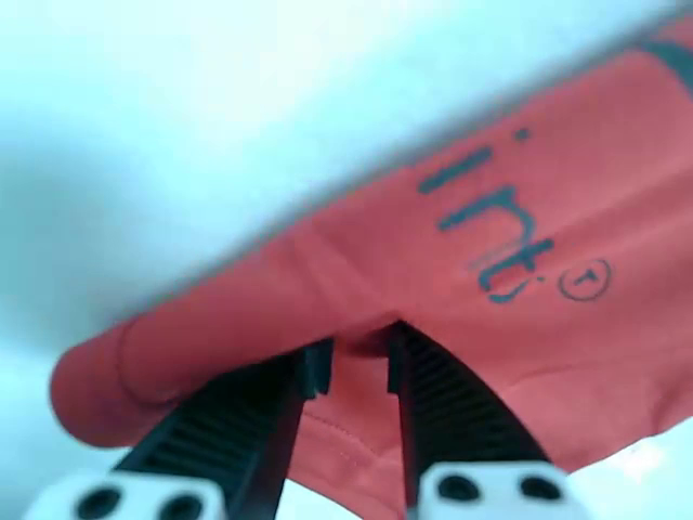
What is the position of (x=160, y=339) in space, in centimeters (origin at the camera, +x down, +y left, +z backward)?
(1.9, 4.5, -11.8)

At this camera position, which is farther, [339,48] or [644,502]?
[644,502]

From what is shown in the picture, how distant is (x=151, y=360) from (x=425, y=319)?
72 mm

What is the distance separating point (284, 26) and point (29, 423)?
0.121m

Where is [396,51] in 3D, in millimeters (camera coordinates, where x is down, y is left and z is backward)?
(-38, -9, -89)

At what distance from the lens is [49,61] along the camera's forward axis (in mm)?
82

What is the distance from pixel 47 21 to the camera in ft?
0.256

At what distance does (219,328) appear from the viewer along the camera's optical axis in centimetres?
11.8

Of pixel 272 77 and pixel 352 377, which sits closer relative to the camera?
pixel 272 77

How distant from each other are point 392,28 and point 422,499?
0.254 feet

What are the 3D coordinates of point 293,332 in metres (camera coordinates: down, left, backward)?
(0.018, 0.013, -0.122)

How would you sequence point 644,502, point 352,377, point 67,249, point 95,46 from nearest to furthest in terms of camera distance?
point 95,46, point 67,249, point 352,377, point 644,502

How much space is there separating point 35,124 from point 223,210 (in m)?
0.036

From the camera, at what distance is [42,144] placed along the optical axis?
0.090 metres

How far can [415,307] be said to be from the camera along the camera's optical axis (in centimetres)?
13.3

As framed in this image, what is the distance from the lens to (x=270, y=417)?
3.72 inches

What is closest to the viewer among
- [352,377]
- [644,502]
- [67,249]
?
[67,249]

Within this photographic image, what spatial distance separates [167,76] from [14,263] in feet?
0.177

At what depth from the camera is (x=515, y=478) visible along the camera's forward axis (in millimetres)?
75

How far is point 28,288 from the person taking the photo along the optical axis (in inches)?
4.24

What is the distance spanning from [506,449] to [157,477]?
0.189 feet

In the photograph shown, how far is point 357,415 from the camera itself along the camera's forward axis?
6.04 inches
